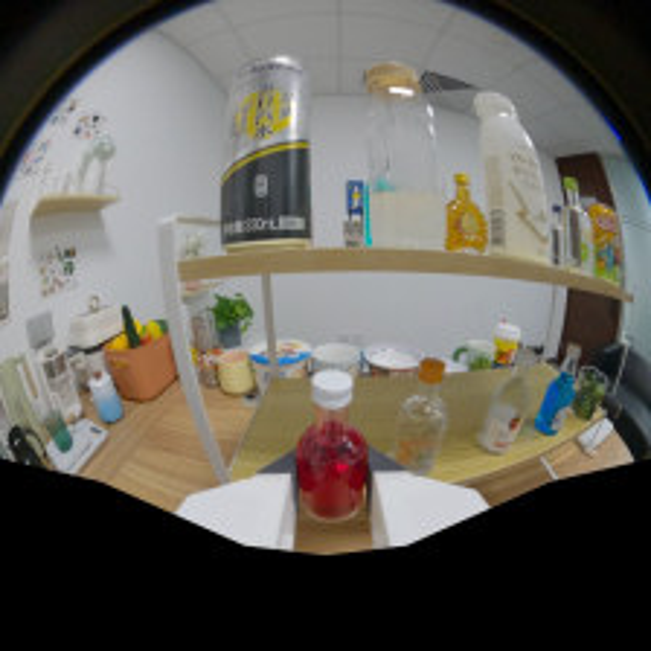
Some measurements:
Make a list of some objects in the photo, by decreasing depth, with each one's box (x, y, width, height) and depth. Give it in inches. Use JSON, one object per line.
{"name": "green potted plant", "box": [209, 294, 44, 55], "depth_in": 51.8}
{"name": "white bowl", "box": [311, 343, 49, 35], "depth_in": 24.0}
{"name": "orange basket", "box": [102, 334, 75, 67], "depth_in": 19.0}
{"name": "small amber bottle", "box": [445, 174, 43, 79], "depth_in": 8.7}
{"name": "clear glass bottle", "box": [477, 349, 61, 104], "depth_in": 6.3}
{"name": "clear glass bottle", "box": [389, 357, 59, 120], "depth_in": 6.1}
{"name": "clear bottle orange cap", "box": [418, 357, 27, 27], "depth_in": 6.0}
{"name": "clear glass bottle", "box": [366, 61, 79, 189], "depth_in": 4.6}
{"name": "black silver beverage can", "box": [221, 55, 90, 198], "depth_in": 4.4}

